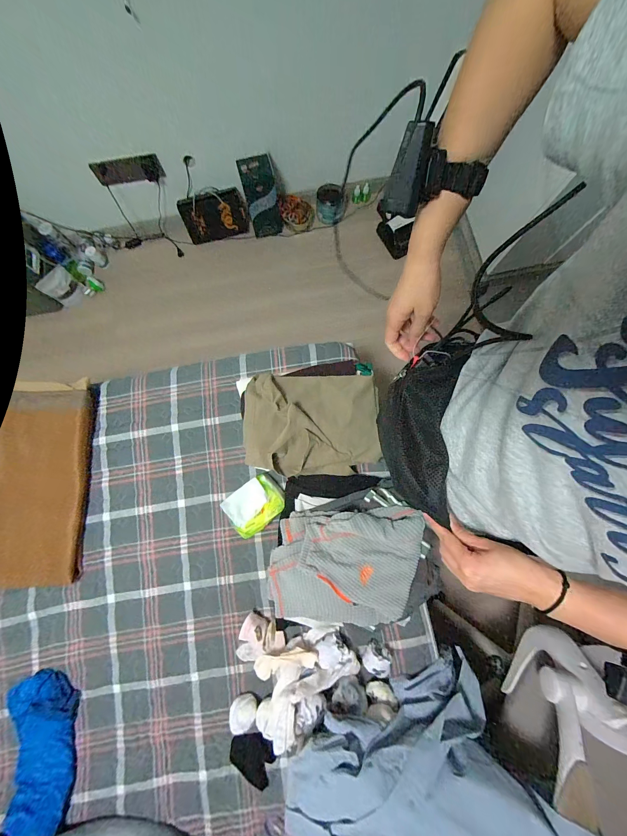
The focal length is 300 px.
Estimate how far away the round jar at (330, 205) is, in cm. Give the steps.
Edges: (330, 183), (330, 226)
Physical size ≈ 20.7 cm
Size in the image = 226 − 183 = 43 px
Distance from the camera = focal length × physical size / size in the image = 300 × 20.7 / 43 = 144.4 cm
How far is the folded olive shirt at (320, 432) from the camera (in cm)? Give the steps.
Edges: (242, 425), (377, 425)
Physical size ≈ 32.0 cm
Size in the image = 377 − 242 = 135 px
Distance from the camera = focal length × physical size / size in the image = 300 × 32.0 / 135 = 71.1 cm
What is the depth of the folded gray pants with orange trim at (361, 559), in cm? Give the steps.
Edges: (268, 576), (434, 577)
Physical size ≈ 35.4 cm
Size in the image = √((434 − 268)² + (577 − 576)²) = 166 px
Distance from the camera = focal length × physical size / size in the image = 300 × 35.4 / 166 = 64.0 cm
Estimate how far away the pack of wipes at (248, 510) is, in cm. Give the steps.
Edges: (231, 524), (280, 487)
Physical size ≈ 15.6 cm
Size in the image = √((280 − 231)² + (524 − 487)²) = 61 px
Distance from the camera = focal length × physical size / size in the image = 300 × 15.6 / 61 = 76.7 cm
